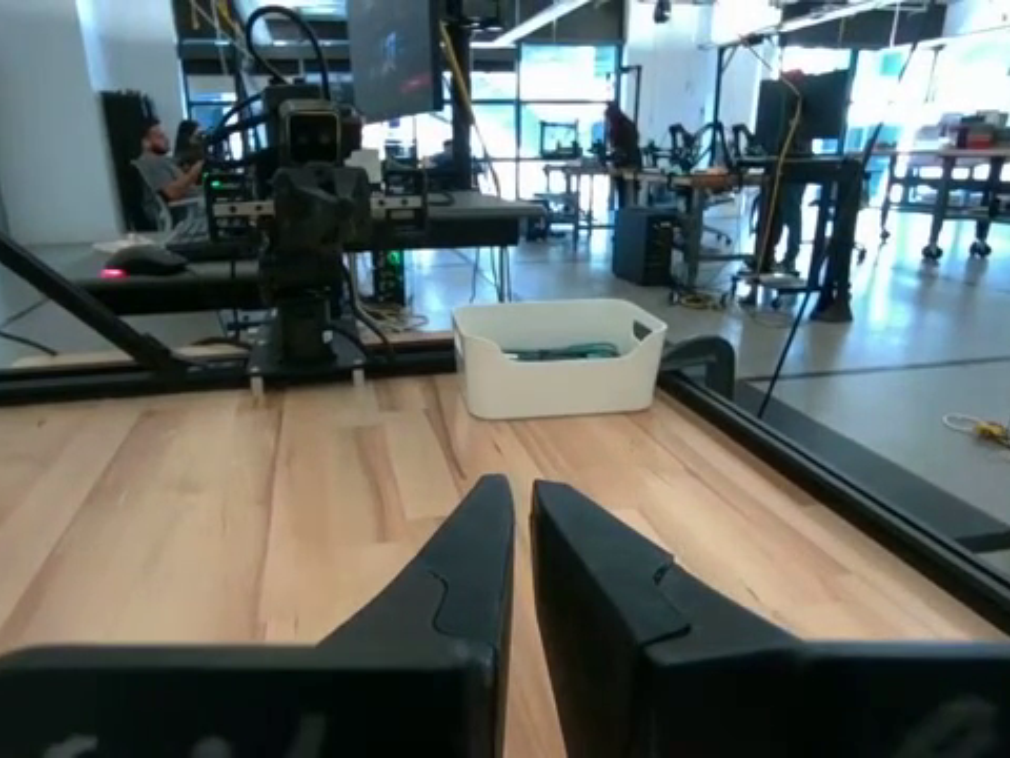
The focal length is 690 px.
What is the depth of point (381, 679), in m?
0.035
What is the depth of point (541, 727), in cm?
30.9
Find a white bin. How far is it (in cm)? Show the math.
Pixel: (590, 386)
Edges: (457, 364), (661, 353)
Apparent size = √((661 − 457)² + (364 − 353)²) = 204 px
True size ≈ 19.1 cm
Distance = focal length × true size / apparent size = 690 × 19.1 / 204 = 64.6 cm
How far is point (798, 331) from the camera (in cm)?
371.6
